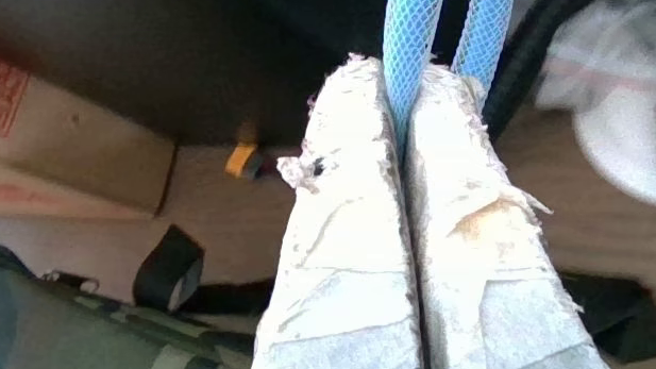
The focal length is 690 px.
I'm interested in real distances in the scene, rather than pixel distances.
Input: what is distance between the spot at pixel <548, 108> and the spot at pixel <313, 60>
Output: approximately 14.5 centimetres
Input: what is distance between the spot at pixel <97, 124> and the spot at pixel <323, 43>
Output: approximately 26.5 centimetres
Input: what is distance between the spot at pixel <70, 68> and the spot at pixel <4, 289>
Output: approximately 15.7 centimetres
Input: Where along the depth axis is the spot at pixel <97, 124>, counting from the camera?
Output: approximately 50.0 centimetres
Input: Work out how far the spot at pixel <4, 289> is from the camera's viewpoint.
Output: approximately 31.8 centimetres
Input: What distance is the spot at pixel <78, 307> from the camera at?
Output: approximately 28.7 centimetres
